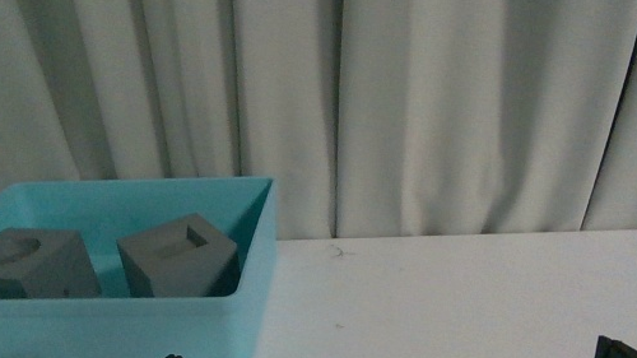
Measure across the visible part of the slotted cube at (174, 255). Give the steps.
True size ≈ 11.6 cm
Opposite edges: (120, 255), (237, 255)
Size in pixels = 237 - 120 = 117 px
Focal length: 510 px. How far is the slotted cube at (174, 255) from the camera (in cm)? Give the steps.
Depth = focal length × true size / size in pixels = 510 × 11.6 / 117 = 50.6 cm
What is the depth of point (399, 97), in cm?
55.5
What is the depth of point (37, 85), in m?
0.56
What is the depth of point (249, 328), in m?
0.45
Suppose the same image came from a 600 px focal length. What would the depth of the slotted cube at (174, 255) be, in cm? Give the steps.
Depth = focal length × true size / size in pixels = 600 × 11.6 / 117 = 59.5 cm
